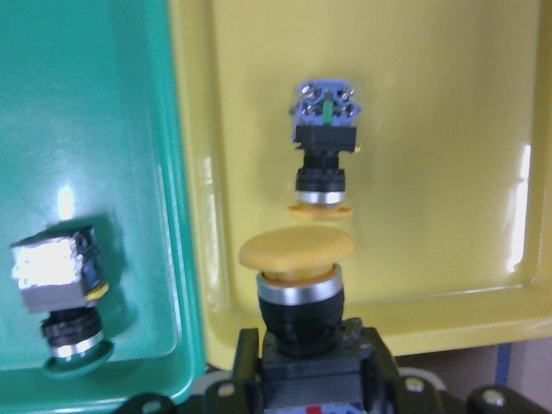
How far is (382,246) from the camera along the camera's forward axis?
262 mm

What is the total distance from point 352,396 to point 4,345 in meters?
0.231

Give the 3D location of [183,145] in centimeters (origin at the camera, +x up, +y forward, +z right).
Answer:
(3.1, 21.1, -5.2)

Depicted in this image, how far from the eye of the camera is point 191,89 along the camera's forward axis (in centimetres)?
21.3

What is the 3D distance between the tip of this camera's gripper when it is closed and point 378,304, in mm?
124

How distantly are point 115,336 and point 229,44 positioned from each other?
194 mm

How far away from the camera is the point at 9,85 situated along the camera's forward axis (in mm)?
220

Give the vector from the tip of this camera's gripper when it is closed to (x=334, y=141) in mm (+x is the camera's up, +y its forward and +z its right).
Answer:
(93, 50, 17)

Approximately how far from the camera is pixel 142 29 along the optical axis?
22.0 cm

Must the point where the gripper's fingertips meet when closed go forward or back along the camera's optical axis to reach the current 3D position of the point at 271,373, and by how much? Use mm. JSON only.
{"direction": "back", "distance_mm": 27}

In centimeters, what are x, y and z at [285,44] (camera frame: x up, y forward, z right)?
(9.3, 23.1, 0.3)

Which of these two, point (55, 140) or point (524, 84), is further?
point (524, 84)

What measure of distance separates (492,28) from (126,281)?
271 mm

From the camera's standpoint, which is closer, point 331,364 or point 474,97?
point 331,364

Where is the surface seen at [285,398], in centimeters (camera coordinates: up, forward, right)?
(-6.5, 13.3, 0.1)

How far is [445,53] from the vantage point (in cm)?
24.0

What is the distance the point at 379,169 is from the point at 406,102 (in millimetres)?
44

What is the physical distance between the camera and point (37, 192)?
0.763 feet

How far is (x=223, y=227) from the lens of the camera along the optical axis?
0.247 meters

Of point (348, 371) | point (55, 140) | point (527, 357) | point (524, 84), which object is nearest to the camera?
point (348, 371)

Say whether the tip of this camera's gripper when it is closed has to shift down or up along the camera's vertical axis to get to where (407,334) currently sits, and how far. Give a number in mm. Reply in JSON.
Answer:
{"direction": "down", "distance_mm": 21}

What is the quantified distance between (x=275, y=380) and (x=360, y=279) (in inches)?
5.66

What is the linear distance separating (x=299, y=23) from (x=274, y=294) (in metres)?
0.163

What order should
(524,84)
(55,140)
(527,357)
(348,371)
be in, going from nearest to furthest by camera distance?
1. (348,371)
2. (55,140)
3. (524,84)
4. (527,357)

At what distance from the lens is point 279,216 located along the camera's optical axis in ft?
0.825

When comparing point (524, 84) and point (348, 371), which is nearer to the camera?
point (348, 371)

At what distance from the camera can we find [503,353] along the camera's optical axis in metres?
0.291
